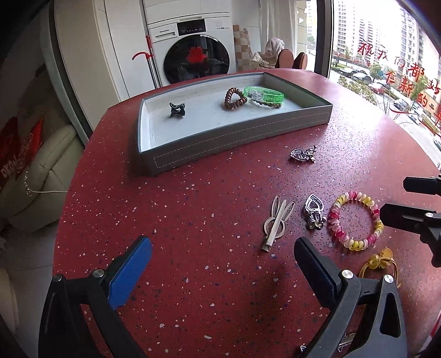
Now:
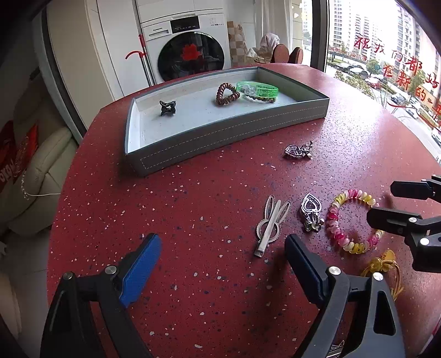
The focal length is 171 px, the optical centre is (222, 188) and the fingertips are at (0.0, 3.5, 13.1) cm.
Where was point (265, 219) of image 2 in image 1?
[272, 217]
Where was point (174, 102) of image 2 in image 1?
[183, 105]
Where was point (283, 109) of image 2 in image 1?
[288, 115]
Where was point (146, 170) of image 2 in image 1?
[158, 169]
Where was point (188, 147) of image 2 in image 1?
[198, 149]
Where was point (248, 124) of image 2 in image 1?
[256, 129]
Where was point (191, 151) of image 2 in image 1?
[202, 152]
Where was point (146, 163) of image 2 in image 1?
[158, 163]
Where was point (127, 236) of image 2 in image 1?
[138, 231]
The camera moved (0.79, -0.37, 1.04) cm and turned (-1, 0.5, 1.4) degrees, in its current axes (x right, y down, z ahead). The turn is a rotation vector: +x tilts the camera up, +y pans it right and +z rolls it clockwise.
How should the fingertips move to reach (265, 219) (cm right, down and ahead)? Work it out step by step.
In image 1: (272, 217)
Lens distortion: small
With the camera's turn undone = (272, 217) rotated by (1, -0.5, -1.4) degrees = (271, 213)
Disparity in x = 271 - 265 = 6 px, too small to triangulate
Estimated depth ~ 13.6 cm
Right of the camera ~ 3.6 cm
Down from the camera ~ 2.6 cm
Offset = (right, down, depth) - fingertips = (3.6, 2.6, 13.6) - (0.0, 3.5, 13.1) = (3.6, -0.9, 0.5) cm
Between the fingers? maybe
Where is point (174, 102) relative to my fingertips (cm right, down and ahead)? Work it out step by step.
In image 1: (183, 105)
Lens distortion: too large to triangulate
Estimated depth ~ 26.5 cm
Right of the camera ~ -8.5 cm
Down from the camera ~ -15.2 cm
Offset = (right, down, depth) - fingertips = (-8.5, -15.2, 26.5) - (0.0, 3.5, 13.1) = (-8.5, -18.7, 13.4) cm
Between the fingers? no
